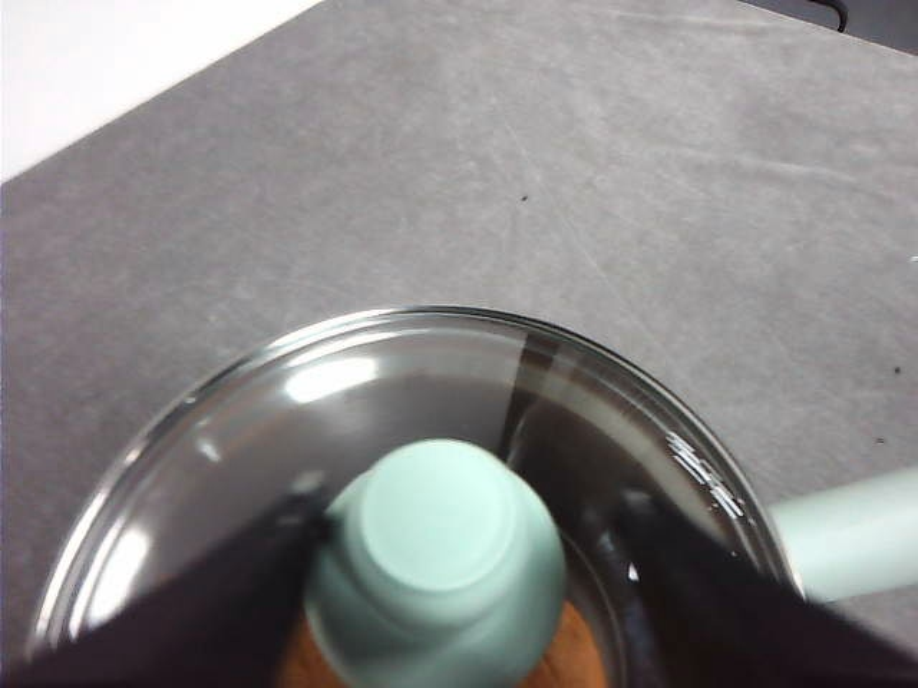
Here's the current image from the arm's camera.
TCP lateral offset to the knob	6 mm to the left
